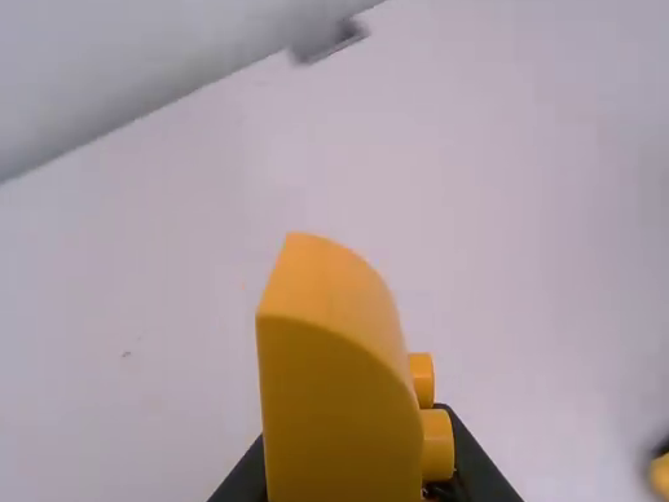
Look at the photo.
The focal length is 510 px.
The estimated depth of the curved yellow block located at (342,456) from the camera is 0.069 m.
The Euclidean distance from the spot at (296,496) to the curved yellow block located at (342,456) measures 0.009 m.
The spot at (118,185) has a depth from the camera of 0.369 m.
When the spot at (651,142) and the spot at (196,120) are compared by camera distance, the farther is the spot at (196,120).
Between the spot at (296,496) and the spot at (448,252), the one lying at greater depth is the spot at (448,252).
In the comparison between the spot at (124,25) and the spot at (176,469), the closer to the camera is the spot at (176,469).
